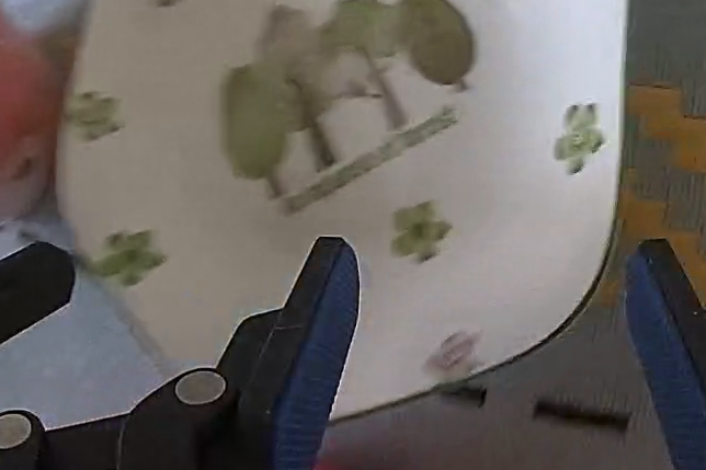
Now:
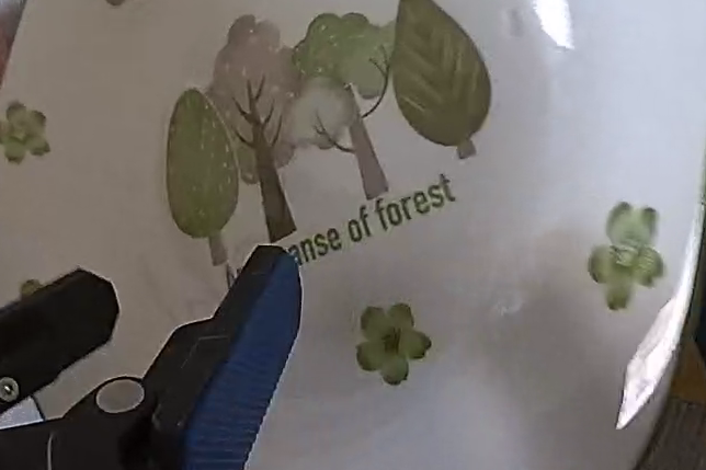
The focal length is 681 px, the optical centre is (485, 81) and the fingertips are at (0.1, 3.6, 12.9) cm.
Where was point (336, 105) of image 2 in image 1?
[361, 65]
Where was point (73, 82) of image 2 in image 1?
[137, 70]
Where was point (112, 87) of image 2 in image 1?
[173, 77]
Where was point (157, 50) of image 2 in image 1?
[205, 39]
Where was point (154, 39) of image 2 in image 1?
[201, 30]
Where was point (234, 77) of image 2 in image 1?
[276, 53]
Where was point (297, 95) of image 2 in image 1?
[330, 61]
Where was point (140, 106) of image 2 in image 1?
[196, 83]
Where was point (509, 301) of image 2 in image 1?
[499, 185]
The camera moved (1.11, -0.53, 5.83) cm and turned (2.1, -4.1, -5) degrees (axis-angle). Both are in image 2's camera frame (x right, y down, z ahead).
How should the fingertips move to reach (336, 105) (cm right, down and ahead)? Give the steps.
Match in image 1: (361, 65)
Lens distortion: small
With the camera's turn undone = (361, 65) rotated by (-2.1, 4.1, 5) degrees = (412, 81)
Parallax in x = 412 - 336 = 76 px
Pixels from centre = 412 - 485 = -73 px
Depth = (focal length · move right - pixels from centre · move ahead) / parallax = (681 · 1.11 - (-73) · 5.83) / 76 = (755.91 - (-425.59)) / 76 = 1181.5 / 76 = 15.5 cm
Right of the camera = (x - centre x) · depth / focal length = (336 - 485) · 15.5 / 681 = -3.4 cm
Down from the camera = (y - centre y) · depth / focal length = (105 - 81) · 15.5 / 681 = 0.5 cm
Offset = (right, down, depth) - fingertips = (-3.4, 0.5, 15.5) - (0.1, 3.6, 12.9) = (-3.5, -3.1, 2.6) cm
Would the fingertips close on that exact spot? no
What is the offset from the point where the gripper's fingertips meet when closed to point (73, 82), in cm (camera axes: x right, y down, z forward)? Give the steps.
Match in image 1: (137, 70)
Lens distortion: too large to triangulate
Depth by eye ≈ 16.0 cm
Right of the camera ≈ -11.1 cm
Down from the camera ≈ 0.0 cm
Offset = (right, down, depth) - fingertips = (-11.1, 0.0, 16.0) - (0.1, 3.6, 12.9) = (-11.2, -3.6, 3.1) cm
Would the fingertips close on that exact spot? no
